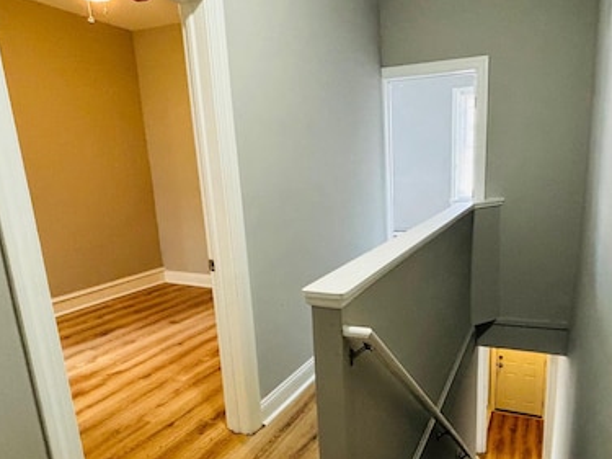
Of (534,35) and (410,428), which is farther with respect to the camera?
(534,35)

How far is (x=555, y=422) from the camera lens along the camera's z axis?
3.56 metres

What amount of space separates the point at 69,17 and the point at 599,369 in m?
5.39

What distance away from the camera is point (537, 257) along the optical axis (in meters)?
3.25

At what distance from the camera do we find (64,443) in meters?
1.32

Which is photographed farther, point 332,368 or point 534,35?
point 534,35

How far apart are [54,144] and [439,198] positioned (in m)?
4.73

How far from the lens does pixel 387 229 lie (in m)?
3.79

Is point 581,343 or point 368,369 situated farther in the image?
point 581,343

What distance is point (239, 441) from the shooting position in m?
2.05

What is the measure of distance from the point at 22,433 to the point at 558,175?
3548 mm

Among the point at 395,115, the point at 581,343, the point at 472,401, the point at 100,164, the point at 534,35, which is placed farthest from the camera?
the point at 395,115

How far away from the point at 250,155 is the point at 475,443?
431 cm

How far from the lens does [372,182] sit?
139 inches

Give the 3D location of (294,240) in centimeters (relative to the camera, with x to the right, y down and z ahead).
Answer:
(-4, 8, 249)

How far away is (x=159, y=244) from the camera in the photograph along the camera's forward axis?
5369 mm

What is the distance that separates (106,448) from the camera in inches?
84.2

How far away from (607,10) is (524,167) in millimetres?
1254

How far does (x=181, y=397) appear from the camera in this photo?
2.55 metres

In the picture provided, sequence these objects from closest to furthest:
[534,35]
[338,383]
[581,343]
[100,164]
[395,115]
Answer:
[338,383]
[581,343]
[534,35]
[100,164]
[395,115]

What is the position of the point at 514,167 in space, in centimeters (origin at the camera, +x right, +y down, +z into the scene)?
(182, -53, 326)

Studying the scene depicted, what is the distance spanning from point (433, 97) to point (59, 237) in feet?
16.2

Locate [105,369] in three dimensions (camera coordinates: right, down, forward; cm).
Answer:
(-134, 99, 304)
